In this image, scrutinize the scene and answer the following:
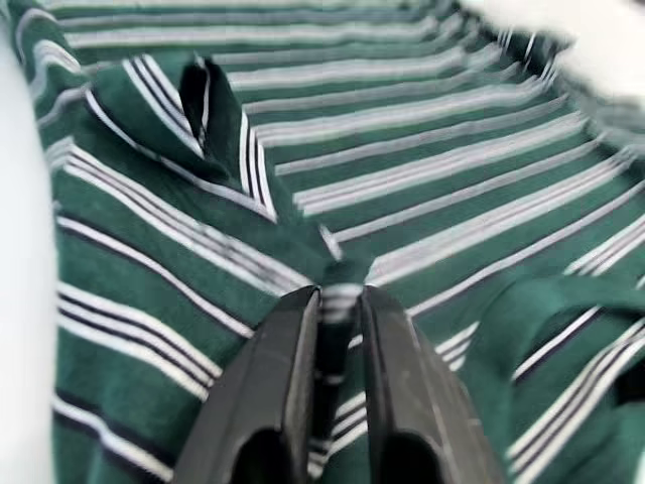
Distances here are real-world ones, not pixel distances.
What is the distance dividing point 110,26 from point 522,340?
0.802ft

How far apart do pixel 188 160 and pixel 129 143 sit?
0.02 m

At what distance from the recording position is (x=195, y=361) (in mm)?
87

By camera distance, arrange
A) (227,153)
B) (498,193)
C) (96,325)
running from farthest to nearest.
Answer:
(498,193)
(227,153)
(96,325)

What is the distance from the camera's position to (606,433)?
97mm

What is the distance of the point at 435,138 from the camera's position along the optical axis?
181mm

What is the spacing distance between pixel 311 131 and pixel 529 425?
154 mm

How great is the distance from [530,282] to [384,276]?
0.06 meters

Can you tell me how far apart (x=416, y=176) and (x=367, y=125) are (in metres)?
0.04

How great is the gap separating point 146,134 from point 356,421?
119 millimetres

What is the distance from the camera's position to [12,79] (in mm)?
129

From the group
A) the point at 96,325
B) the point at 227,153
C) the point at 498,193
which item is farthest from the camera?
the point at 498,193

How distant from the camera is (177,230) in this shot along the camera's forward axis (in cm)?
10.6

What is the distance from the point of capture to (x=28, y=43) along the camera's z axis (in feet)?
0.41

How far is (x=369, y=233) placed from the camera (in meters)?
0.13

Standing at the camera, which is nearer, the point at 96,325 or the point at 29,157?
the point at 96,325

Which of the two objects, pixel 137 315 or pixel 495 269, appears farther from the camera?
pixel 495 269

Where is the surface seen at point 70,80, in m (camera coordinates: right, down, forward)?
(-0.103, -0.072, 0.119)

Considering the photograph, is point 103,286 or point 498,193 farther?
point 498,193

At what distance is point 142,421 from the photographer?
0.08 metres

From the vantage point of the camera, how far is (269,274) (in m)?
0.11

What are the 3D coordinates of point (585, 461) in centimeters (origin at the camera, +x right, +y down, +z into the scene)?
(8.1, 6.3, 9.4)

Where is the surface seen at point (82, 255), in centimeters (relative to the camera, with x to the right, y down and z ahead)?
(-7.4, -0.2, 9.2)
